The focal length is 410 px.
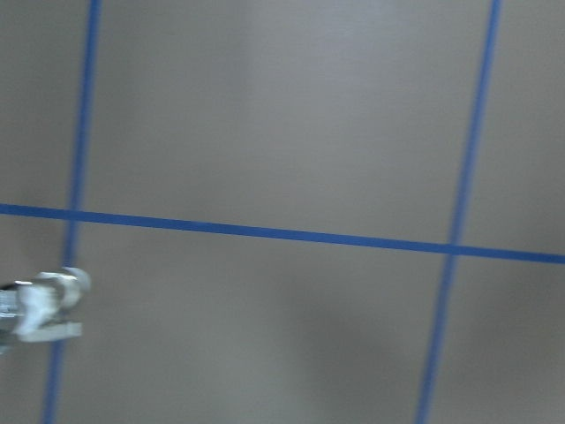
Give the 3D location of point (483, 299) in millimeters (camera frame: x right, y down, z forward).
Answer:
(215, 96, 436)

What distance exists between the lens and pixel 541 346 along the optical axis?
445mm

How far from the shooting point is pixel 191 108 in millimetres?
402

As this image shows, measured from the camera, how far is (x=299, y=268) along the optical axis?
0.420 metres

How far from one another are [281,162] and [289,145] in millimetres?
19

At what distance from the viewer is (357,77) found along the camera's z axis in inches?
16.11

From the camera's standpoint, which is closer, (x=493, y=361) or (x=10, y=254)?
(x=10, y=254)

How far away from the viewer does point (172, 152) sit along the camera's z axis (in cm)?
40.4

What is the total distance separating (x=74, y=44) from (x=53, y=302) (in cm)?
24.2

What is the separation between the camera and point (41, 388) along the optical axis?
411 mm

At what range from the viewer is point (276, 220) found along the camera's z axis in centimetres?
41.5

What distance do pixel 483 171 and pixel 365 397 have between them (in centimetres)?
26.8

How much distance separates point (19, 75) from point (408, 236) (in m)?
0.415

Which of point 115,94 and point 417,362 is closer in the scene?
point 115,94

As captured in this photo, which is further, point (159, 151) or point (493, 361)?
point (493, 361)

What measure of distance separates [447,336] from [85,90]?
1.467 ft

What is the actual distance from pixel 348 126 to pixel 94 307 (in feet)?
1.030

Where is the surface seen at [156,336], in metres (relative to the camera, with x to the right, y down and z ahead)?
(-0.128, 0.128, 0.415)

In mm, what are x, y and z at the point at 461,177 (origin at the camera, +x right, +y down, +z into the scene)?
(186, -34, 423)

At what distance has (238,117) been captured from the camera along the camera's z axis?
40.5 centimetres

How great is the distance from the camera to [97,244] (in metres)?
0.405
